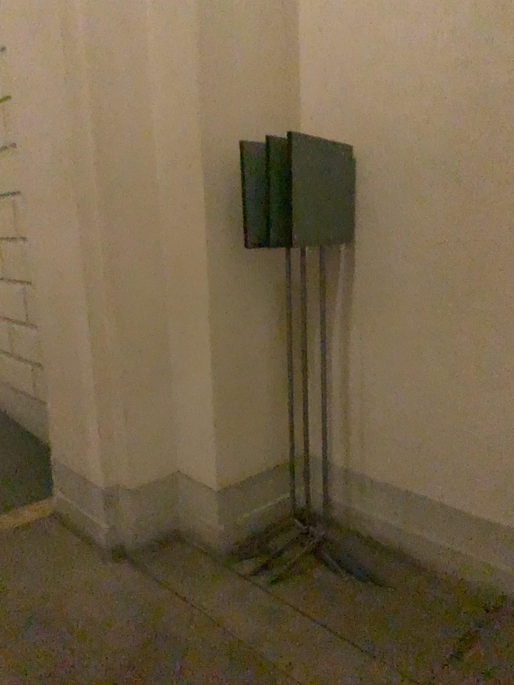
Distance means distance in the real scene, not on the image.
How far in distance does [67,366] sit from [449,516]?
185cm

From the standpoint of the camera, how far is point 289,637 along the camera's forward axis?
6.74ft

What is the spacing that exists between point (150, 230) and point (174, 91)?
1.88 feet

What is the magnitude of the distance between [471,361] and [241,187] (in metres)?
1.15

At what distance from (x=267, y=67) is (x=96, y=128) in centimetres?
78

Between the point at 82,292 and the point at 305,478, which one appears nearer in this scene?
the point at 82,292

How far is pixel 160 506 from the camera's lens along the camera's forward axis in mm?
2643

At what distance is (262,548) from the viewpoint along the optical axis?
8.55 ft

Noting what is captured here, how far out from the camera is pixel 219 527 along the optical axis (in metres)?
2.60

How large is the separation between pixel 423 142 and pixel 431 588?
1.78m

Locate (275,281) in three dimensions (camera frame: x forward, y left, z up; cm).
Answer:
(264, -9, 25)

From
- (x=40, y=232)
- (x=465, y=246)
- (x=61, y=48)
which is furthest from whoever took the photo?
(x=40, y=232)

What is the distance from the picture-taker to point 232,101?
92.3 inches

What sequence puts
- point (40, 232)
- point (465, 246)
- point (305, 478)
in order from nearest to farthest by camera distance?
point (465, 246), point (40, 232), point (305, 478)

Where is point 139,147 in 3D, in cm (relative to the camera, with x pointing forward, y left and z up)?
(240, 50, 80)

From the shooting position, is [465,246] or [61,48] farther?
[61,48]

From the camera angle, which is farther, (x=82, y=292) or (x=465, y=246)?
(x=82, y=292)

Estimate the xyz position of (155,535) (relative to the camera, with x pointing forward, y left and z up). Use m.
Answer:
(2.67, 0.47, -0.94)

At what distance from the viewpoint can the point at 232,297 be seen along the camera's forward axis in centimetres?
249

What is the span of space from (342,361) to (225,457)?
0.71 meters

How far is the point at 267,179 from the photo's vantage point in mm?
2234

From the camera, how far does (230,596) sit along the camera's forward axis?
2.28 metres

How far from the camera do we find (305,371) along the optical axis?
9.13 feet
